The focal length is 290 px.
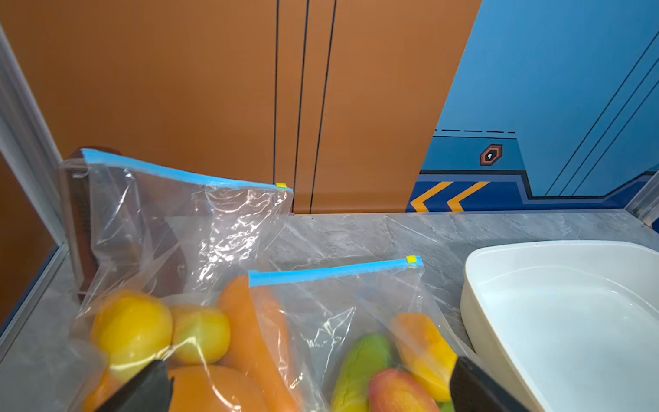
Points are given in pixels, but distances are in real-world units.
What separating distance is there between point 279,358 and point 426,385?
139 mm

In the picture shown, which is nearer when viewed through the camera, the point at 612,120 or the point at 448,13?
the point at 448,13

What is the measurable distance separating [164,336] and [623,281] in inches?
25.28

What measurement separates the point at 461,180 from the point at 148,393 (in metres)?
0.622

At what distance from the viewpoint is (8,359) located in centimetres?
29.1

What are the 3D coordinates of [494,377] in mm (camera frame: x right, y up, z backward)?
(187, -183, -343)

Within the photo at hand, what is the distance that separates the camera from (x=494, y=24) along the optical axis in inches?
17.20

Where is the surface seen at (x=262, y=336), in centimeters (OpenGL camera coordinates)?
(-6.7, -12.1, -28.2)

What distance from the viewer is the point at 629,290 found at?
483mm

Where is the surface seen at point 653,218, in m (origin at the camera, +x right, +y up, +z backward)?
(0.740, -0.028, -0.715)

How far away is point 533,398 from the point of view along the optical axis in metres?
0.280

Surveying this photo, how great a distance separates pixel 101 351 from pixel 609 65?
770 mm

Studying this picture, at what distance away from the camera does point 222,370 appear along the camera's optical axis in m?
0.231

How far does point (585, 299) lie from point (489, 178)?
24.6 cm

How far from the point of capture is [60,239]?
0.433 meters

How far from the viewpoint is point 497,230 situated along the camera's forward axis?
0.597 meters

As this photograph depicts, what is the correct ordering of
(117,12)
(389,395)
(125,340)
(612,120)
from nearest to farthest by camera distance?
(125,340), (389,395), (117,12), (612,120)

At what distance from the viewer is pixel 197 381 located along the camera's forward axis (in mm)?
211

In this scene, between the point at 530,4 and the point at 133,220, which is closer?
the point at 133,220

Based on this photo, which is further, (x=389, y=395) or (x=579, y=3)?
(x=579, y=3)

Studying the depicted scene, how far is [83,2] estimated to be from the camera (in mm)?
319

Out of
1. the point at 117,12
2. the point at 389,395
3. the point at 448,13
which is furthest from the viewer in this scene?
the point at 448,13

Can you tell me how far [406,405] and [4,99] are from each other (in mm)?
549
